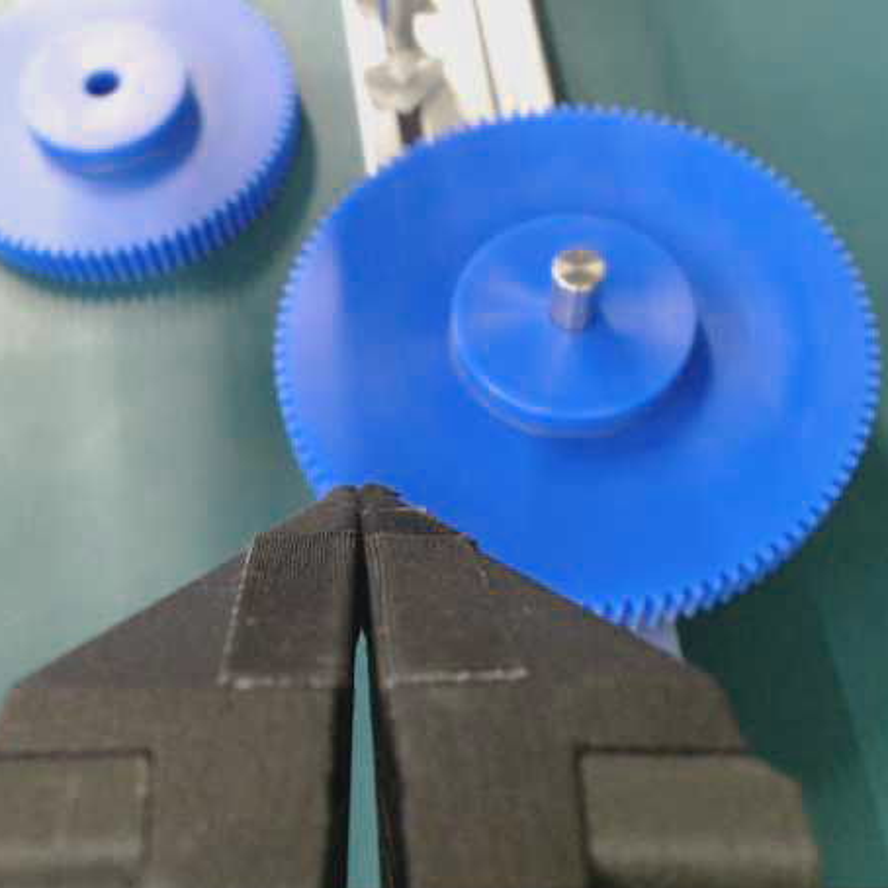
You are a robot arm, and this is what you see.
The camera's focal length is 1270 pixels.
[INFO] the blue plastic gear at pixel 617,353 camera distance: 0.301 metres
